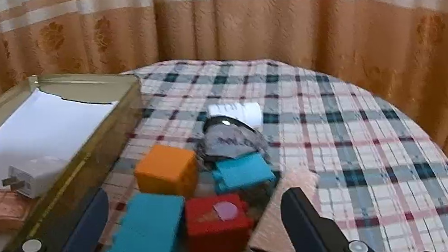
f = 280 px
1. What is the longest dimension of the small teal block located at x=241, y=174 in cm?
4.6 cm.
2. The small teal block located at x=241, y=174 and the red block located at x=217, y=225: which one is nearer to the camera?
The red block.
3. How distant is the orange block located at x=166, y=176 from the red block located at x=217, y=225 in cm?
5.6 cm.
4. Camera-wise, the orange block located at x=166, y=176 or the large teal block located at x=146, y=239, which is closer?
The large teal block.
